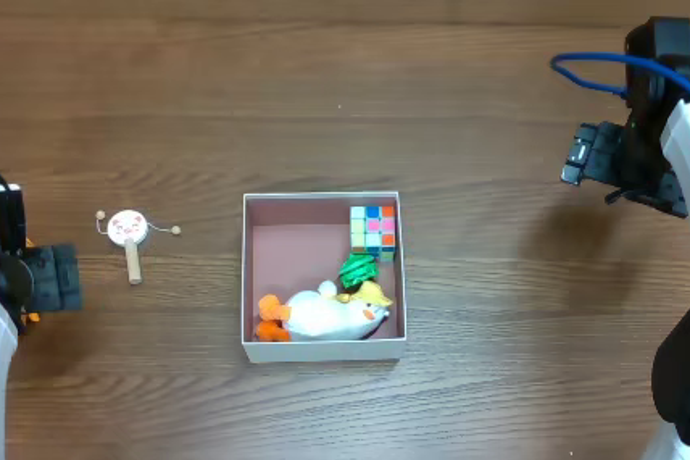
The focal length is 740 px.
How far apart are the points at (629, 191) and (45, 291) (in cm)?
61.3
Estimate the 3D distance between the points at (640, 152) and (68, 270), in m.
0.586
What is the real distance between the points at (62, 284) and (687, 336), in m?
0.595
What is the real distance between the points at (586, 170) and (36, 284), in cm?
58.1
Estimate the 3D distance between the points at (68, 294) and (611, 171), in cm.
58.7
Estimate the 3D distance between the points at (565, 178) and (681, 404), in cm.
35.2
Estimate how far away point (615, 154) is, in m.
0.764
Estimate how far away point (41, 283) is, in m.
0.738
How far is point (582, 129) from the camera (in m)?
0.820
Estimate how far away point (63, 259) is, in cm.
77.0
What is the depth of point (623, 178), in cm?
77.2
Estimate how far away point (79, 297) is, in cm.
77.1
